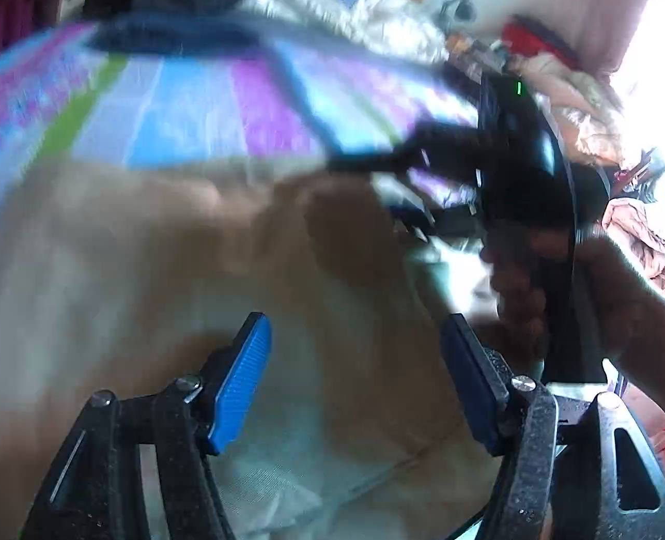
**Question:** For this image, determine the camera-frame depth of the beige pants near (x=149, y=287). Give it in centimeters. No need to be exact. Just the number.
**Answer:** 16

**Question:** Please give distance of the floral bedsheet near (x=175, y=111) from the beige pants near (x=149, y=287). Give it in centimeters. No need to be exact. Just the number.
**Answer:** 24

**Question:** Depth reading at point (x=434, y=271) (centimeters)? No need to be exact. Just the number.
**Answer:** 23

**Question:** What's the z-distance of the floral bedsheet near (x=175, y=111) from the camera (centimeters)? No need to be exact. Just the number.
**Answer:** 29

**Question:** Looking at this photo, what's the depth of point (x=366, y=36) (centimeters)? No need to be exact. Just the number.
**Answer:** 101

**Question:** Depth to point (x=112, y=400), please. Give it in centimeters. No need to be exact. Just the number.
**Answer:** 7

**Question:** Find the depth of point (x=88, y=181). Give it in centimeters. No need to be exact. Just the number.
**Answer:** 19

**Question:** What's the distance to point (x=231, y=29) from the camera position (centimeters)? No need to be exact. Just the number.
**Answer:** 44

